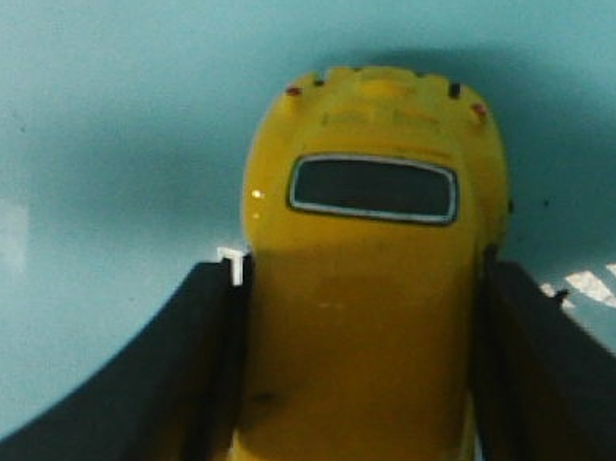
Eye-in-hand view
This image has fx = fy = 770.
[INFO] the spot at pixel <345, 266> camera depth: 0.115 m.
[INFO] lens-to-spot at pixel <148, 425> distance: 0.079 m.
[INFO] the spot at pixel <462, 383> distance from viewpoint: 0.117 m.
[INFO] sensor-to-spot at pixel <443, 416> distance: 0.114 m.
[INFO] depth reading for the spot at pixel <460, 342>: 0.116 m.
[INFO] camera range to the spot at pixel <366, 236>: 0.115 m.
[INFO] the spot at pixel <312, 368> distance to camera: 0.115 m.
